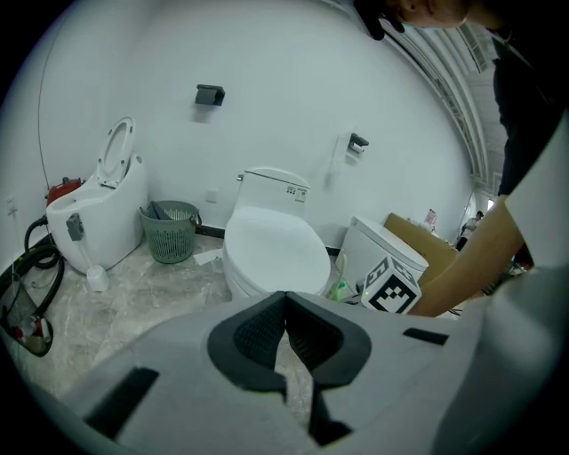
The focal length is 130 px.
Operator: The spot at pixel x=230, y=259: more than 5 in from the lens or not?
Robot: yes
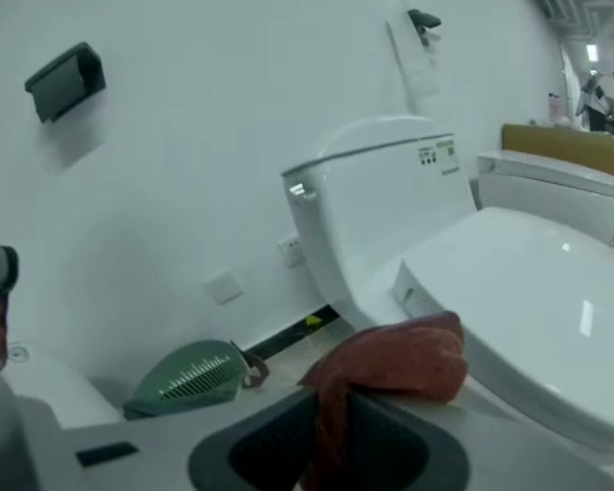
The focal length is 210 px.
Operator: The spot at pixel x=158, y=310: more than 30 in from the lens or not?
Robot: no
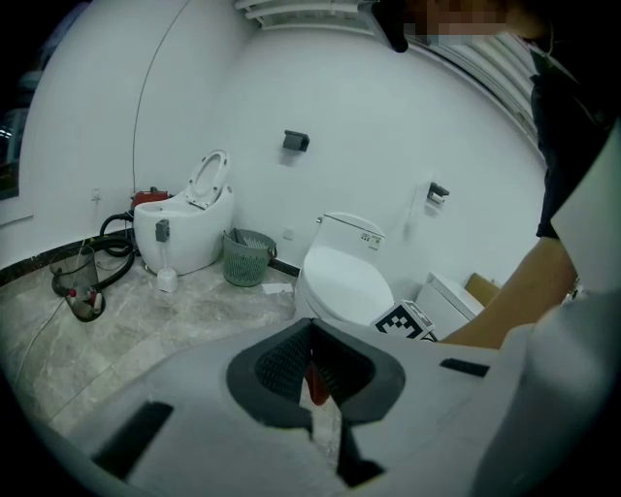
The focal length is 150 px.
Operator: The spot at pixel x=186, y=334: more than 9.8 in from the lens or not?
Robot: yes
